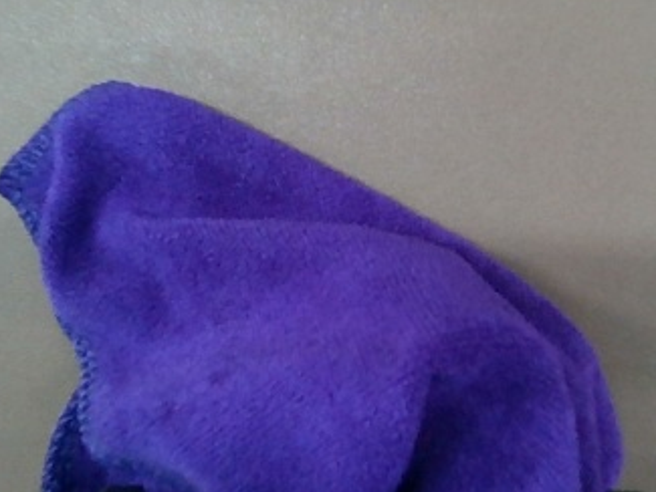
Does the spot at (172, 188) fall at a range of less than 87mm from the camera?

No.

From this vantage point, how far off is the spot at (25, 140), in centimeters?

20.0cm.

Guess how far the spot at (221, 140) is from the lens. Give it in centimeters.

17.9cm.

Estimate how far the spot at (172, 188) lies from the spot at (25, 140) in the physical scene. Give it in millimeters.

45mm.

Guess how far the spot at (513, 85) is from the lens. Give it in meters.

0.171m.

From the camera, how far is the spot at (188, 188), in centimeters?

18.1cm.

